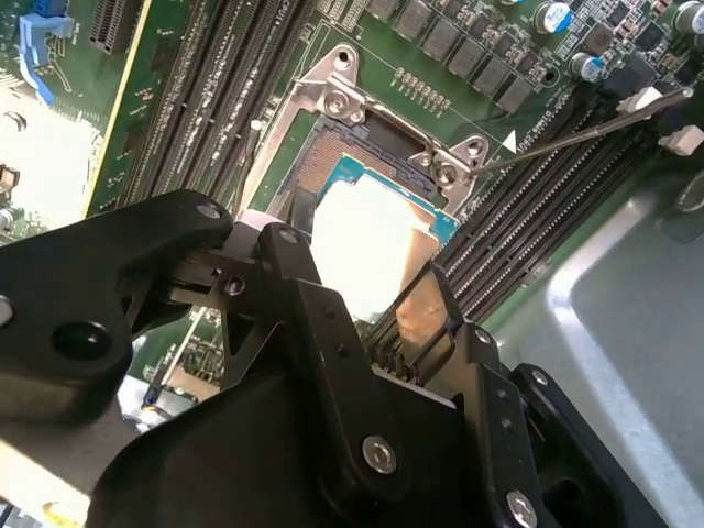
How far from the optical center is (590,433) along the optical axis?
0.10 m

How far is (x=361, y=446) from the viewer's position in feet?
0.21

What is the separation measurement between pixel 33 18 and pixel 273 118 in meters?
0.07

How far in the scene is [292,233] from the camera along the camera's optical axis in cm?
11.5

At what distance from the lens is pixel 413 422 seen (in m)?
0.08

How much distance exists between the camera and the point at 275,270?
0.10 meters

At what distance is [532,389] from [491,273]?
79 millimetres

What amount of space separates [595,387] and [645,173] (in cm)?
8.1

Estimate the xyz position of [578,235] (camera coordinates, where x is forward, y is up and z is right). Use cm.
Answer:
(17.5, 1.1, 9.2)

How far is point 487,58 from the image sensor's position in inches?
5.49

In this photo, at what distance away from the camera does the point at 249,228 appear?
0.12m

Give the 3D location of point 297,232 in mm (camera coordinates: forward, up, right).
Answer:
(117, 8, -14)

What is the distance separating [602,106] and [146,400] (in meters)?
0.23

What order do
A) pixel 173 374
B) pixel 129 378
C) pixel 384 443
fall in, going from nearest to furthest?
pixel 384 443
pixel 173 374
pixel 129 378

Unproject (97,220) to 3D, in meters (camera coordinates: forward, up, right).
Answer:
(0.081, 0.008, -0.048)

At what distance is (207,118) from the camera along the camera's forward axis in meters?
0.15

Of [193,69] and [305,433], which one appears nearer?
[305,433]

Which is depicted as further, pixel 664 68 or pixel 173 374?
pixel 173 374

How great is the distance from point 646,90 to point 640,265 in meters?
0.06

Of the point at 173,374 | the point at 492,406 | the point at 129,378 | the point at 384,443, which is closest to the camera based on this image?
the point at 384,443

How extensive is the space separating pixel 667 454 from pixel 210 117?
0.17 metres

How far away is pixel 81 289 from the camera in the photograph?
0.07m
